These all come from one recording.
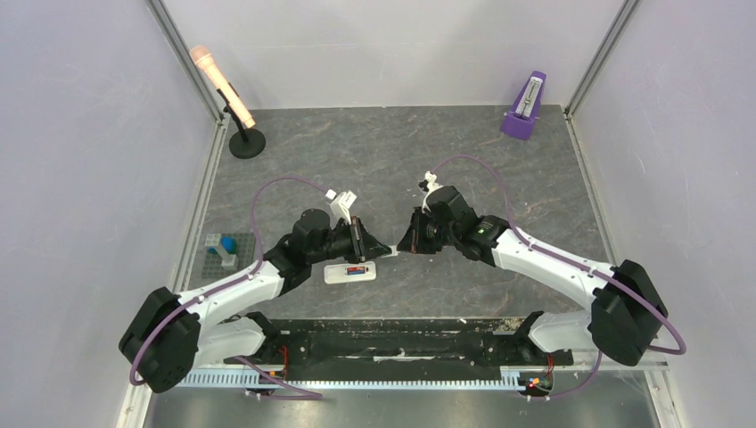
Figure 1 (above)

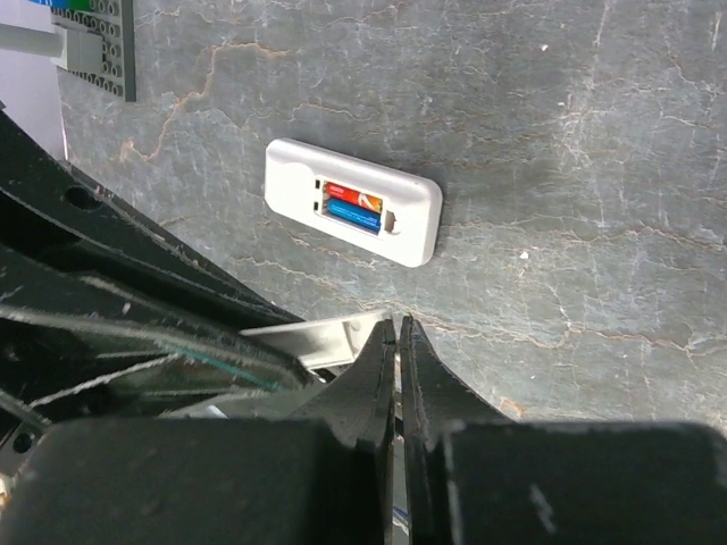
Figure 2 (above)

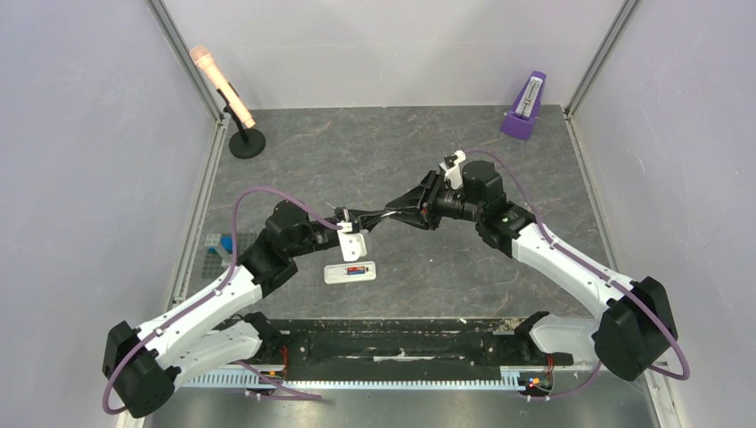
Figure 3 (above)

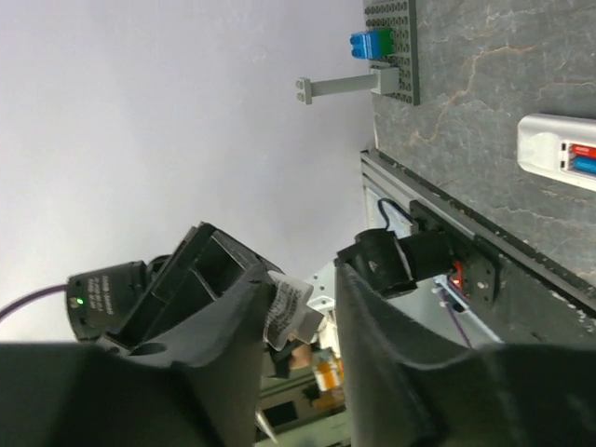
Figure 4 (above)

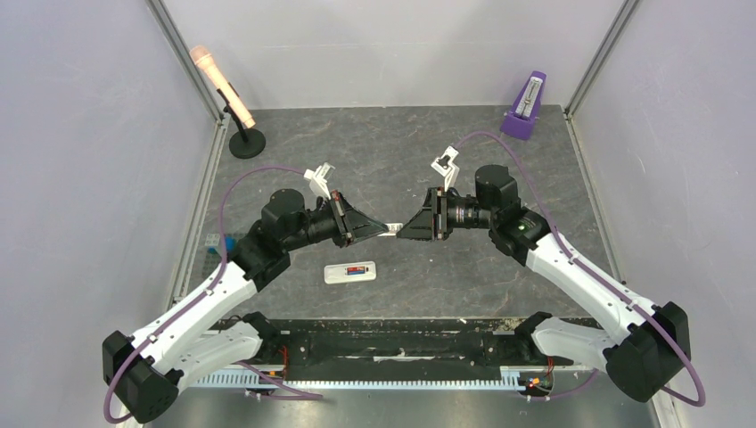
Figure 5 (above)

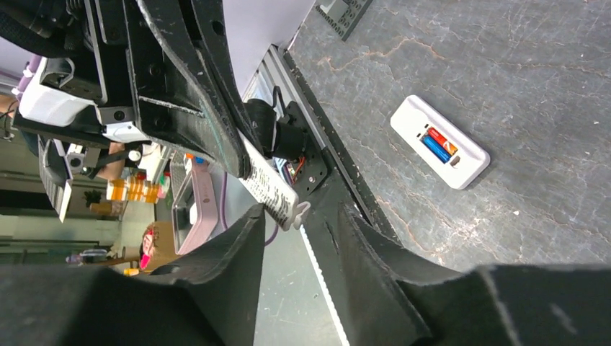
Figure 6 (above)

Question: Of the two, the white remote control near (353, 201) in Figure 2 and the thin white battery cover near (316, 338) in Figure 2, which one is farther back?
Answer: white remote control

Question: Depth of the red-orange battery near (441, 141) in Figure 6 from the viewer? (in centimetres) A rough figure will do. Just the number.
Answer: 34

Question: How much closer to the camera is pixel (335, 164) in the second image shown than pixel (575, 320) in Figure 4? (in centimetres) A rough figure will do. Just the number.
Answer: 7

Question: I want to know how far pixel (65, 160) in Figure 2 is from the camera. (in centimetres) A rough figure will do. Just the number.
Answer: 64

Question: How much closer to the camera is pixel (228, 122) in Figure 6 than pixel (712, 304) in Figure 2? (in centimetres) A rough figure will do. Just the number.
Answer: 4

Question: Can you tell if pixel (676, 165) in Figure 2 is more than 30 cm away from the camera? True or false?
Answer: false

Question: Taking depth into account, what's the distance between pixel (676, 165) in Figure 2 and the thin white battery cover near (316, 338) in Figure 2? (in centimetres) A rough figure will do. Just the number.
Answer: 16

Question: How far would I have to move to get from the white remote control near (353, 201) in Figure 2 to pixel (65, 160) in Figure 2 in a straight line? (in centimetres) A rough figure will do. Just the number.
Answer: 52

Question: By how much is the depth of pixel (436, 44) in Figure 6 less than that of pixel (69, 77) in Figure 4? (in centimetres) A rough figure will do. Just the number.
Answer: 23

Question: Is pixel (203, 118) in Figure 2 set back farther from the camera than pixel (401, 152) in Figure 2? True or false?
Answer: true

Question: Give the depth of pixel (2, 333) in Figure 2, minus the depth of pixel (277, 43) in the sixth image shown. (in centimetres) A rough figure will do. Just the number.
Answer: -61

